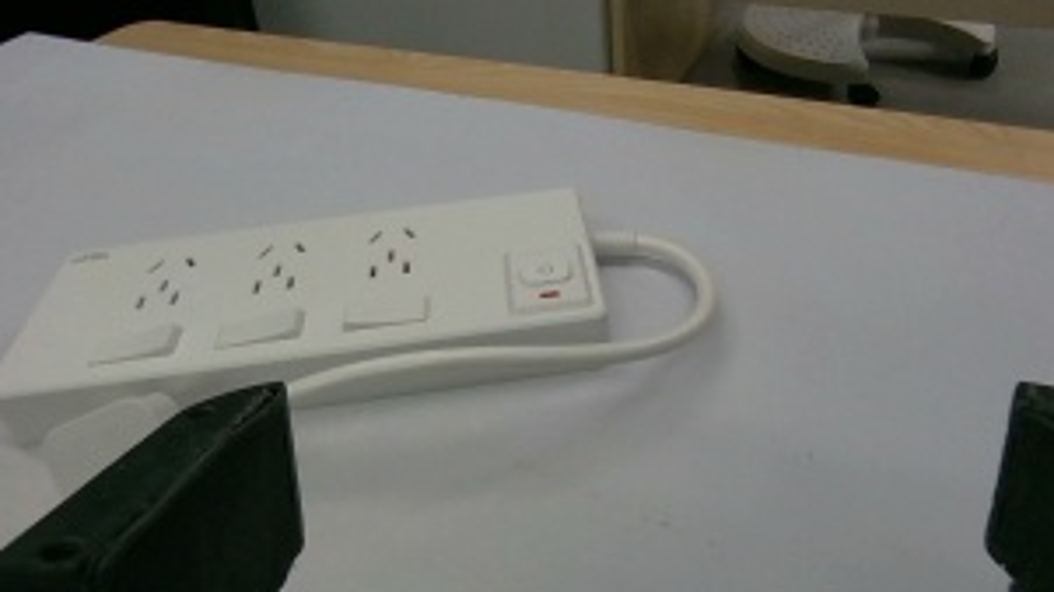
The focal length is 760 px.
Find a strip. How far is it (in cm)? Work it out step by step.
Pixel: (306, 299)
Edges: (4, 356), (594, 252)
Span in the image = √((594 − 4)² + (356 − 252)²) = 599 px
Actual span ≈ 21.3 cm
Depth = focal length × actual span ÷ span in the image = 760 × 21.3 ÷ 599 = 27.0 cm
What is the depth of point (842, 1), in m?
1.328
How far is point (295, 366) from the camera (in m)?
0.257
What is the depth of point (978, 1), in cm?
123.6
